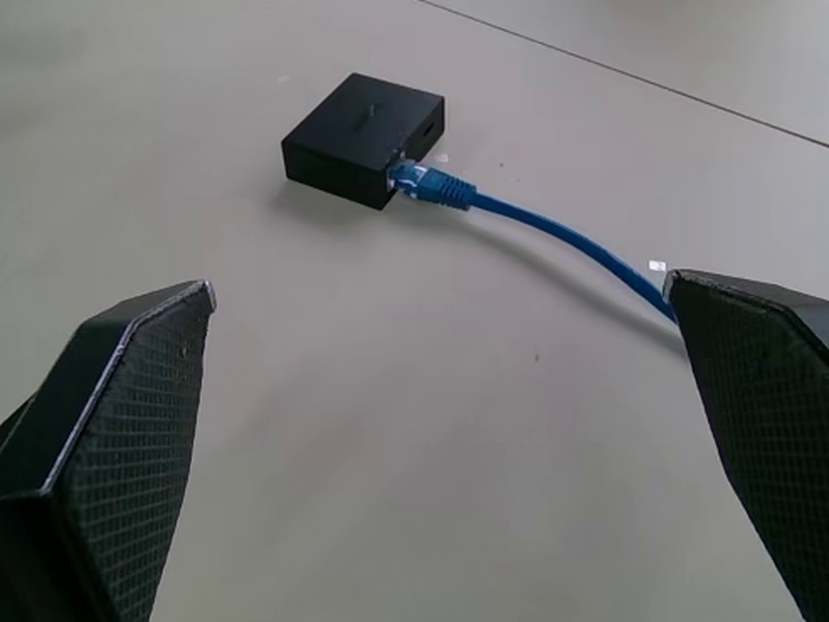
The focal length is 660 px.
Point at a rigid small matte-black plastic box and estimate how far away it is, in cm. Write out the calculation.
Pixel: (372, 125)
Opposite edges: (307, 117), (422, 157)
Apparent span = sqrt((422 - 307)^2 + (157 - 117)^2) = 122 px
Real span: about 4.8 cm
Depth = focal length * real span / apparent span = 660 * 4.8 / 122 = 26.0 cm
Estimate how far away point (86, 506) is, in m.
0.062
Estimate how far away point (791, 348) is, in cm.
7.3
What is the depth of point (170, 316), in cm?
8.1
